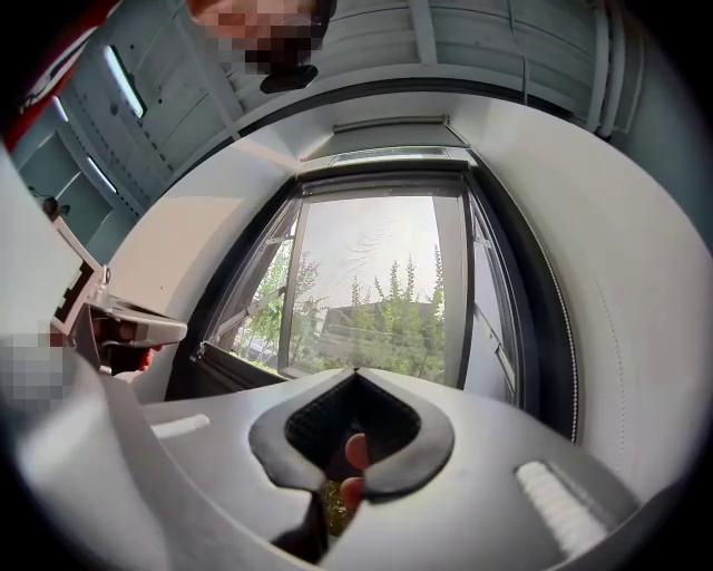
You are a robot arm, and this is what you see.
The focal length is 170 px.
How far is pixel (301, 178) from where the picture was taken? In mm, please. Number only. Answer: 642
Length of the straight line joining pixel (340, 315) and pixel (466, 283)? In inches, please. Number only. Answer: 17.6
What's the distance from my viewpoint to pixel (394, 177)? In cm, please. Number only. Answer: 55.4
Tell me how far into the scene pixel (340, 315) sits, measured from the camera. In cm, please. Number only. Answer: 62.3
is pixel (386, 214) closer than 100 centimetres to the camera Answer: yep
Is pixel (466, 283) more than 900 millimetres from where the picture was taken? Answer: nope
